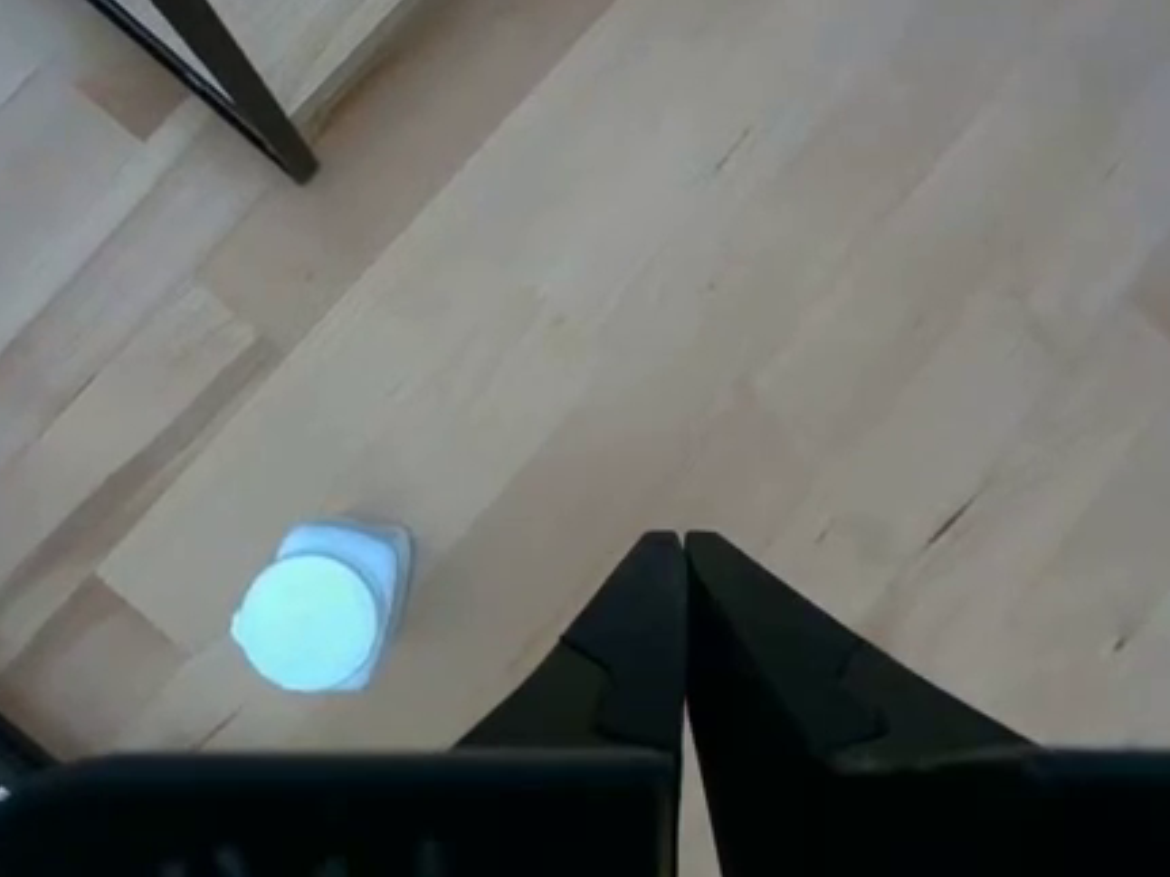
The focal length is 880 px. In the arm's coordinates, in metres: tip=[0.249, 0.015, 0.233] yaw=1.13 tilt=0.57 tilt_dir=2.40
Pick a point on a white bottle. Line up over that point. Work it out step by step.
White bottle: pixel (318, 617)
Where the gripper would land: (507, 595)
Gap right in the picture ≈ -0.061 m
Gap up in the picture ≈ -0.007 m
Picture right, in the arm's axes = (cos(yaw), sin(yaw)) = (cos(1.13), sin(1.13)) = (0.427, 0.904)
Picture up, in the arm's axes = (-sin(yaw), cos(yaw)) = (-0.904, 0.427)
Move = gap right · picture right + gap up · picture up = -0.061 · (0.427, 0.904) + (-0.007) · (-0.904, 0.427) = (-0.020, -0.058) m
Target = tip + move = (0.249, 0.015) + (-0.020, -0.058) = (0.229, -0.043) m
Distance to move = √((-0.020)² + (-0.058)²) = 0.061 m
Lined up before the move (within 0.02 m)? 0.061 ≥ 0.02, so no
